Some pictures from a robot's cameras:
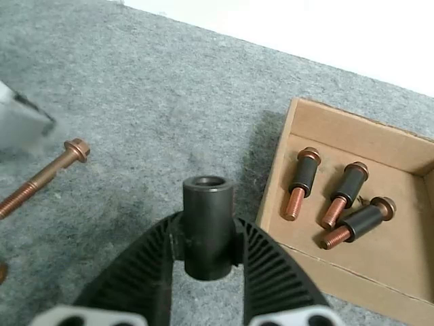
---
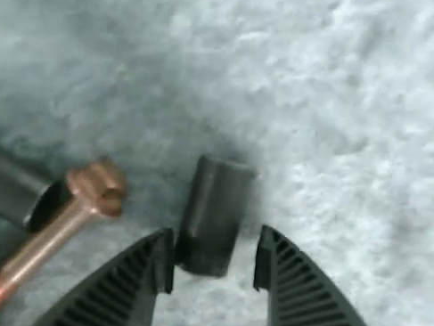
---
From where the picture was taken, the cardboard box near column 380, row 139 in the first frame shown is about 27.9 cm away.
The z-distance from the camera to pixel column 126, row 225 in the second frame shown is 12.8 cm.
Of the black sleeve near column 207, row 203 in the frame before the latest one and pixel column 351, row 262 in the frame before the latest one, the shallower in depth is the black sleeve near column 207, row 203 in the frame before the latest one.
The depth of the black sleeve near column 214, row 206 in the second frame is 11.6 cm.
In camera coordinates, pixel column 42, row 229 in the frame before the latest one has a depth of 19.4 cm.
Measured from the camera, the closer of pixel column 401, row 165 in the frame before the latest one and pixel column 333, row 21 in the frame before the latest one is pixel column 401, row 165 in the frame before the latest one.
